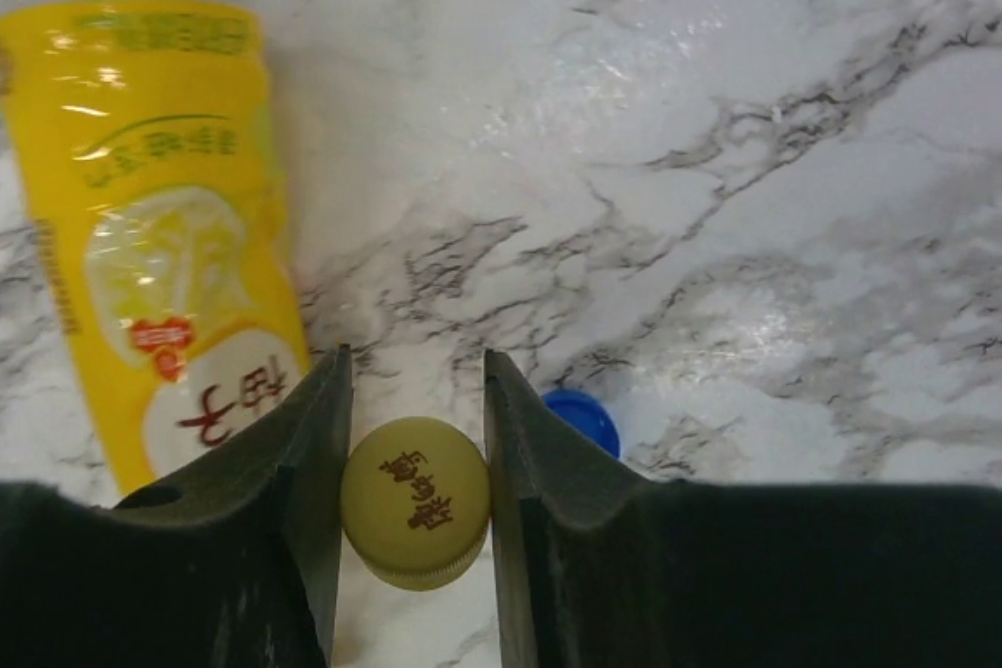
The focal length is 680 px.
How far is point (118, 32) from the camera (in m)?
0.146
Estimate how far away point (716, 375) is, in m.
0.205
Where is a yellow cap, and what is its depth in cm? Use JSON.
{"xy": [415, 495], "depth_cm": 11.6}
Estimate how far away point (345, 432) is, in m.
0.138
